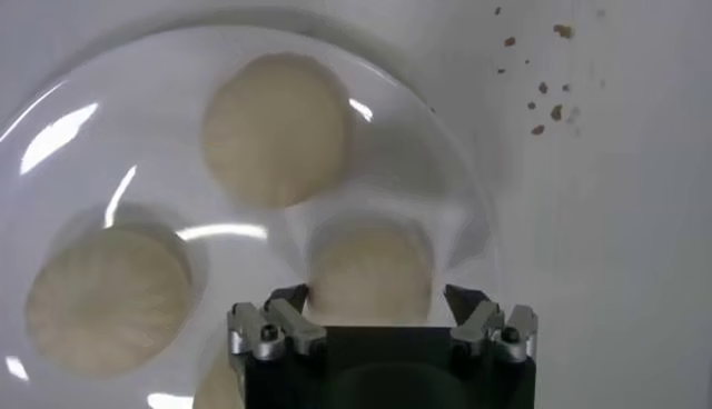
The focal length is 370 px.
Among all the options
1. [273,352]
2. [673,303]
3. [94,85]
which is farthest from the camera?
[673,303]

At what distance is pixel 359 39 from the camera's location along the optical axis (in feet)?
0.76

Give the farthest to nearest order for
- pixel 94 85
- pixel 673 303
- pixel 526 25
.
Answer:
pixel 673 303 → pixel 526 25 → pixel 94 85

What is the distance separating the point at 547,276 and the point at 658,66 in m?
0.17

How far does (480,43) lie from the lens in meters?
0.24

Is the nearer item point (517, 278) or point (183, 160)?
point (183, 160)

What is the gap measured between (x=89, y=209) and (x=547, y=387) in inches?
13.36

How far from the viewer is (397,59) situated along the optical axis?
0.24m

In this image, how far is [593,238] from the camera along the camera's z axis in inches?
10.51

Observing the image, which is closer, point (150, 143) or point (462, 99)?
point (150, 143)

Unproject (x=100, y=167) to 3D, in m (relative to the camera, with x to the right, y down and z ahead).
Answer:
(-0.151, -0.023, 0.210)

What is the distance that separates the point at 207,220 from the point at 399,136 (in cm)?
13.2

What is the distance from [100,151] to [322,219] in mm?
134

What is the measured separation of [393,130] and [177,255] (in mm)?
155

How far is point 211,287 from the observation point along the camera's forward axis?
0.23m

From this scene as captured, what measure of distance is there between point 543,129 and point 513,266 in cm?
9.9

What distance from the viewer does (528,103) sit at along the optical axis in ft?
0.82

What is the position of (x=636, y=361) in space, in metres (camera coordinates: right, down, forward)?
(0.217, 0.122, 0.284)

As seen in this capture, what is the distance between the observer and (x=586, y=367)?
27.9 cm

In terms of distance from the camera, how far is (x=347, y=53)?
212 millimetres

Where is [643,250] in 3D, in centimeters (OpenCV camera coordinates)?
(21.4, 3.4, 27.3)

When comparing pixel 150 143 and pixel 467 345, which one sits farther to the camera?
pixel 150 143

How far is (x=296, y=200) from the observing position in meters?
0.23
